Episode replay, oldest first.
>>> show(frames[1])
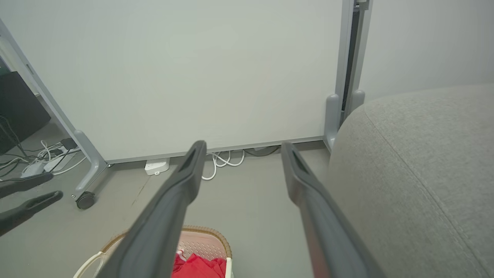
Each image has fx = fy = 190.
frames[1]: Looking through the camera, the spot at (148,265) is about 5.2 cm away.
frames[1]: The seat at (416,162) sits 21.8 cm from the camera.
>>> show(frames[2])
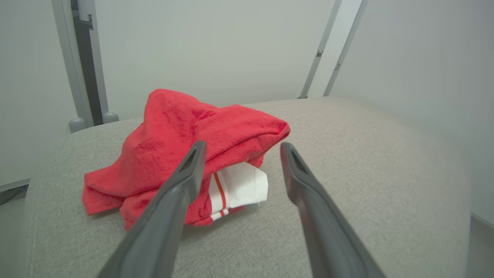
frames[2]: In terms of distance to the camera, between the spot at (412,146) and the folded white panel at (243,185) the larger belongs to the spot at (412,146).
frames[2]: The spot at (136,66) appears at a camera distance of 54.8 cm.
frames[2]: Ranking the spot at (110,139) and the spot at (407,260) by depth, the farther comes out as the spot at (110,139).
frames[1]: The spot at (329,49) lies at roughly 53.0 cm from the camera.
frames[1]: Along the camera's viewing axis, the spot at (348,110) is 64.5 cm out.
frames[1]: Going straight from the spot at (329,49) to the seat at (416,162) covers 42.2 cm.
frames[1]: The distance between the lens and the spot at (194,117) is 67.0 cm.
